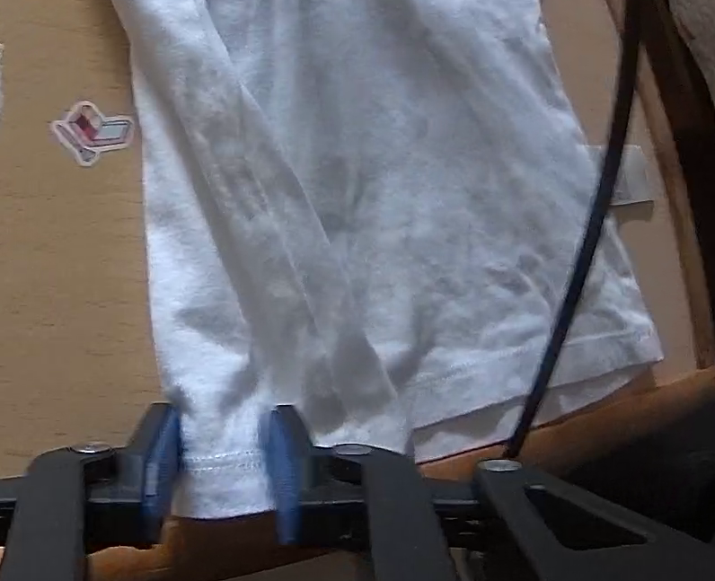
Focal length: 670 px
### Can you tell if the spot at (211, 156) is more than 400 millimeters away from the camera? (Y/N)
N

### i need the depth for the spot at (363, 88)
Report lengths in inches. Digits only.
8.3

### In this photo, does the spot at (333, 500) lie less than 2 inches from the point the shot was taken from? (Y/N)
N

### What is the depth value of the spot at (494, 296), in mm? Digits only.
222

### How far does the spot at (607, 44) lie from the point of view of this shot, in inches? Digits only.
11.5

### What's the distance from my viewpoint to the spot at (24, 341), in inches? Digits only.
6.0

